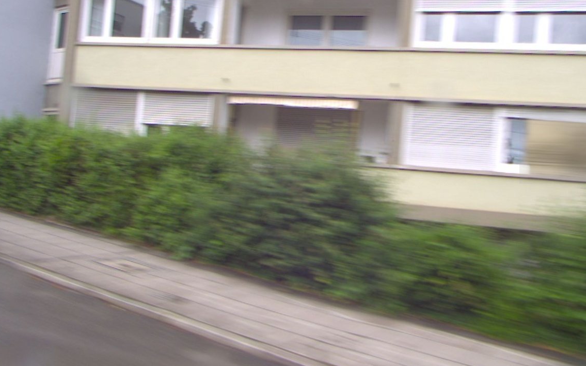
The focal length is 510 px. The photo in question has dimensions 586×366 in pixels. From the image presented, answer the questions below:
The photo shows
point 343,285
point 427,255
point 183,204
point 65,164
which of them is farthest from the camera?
point 65,164

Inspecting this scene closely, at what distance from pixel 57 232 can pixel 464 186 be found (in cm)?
883

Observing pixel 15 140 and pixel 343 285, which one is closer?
pixel 343 285

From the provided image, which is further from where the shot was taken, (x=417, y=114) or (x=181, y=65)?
(x=181, y=65)

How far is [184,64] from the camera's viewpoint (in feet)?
45.8

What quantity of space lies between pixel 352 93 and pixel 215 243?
5.78m

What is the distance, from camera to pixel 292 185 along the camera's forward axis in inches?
295

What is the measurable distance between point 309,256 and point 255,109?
26.4 feet

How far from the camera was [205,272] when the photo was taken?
8160mm

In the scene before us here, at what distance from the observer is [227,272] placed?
8276 mm

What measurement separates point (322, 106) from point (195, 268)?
5949mm

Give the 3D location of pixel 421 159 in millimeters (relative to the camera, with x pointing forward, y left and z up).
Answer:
(12133, -3102, 537)

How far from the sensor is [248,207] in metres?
7.95

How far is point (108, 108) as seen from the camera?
14.6 metres

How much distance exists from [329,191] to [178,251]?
3.24 m

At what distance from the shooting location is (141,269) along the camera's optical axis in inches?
307

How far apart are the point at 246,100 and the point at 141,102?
307cm

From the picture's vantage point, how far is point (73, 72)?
14848mm

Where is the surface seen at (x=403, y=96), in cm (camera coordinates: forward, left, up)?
(1229, -268, 202)

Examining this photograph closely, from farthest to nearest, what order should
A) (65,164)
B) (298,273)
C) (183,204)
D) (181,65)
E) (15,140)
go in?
(181,65), (15,140), (65,164), (183,204), (298,273)

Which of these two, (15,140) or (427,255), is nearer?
(427,255)

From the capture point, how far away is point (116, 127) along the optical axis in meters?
14.5

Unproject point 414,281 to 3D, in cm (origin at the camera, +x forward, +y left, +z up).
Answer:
(646, -157, -122)
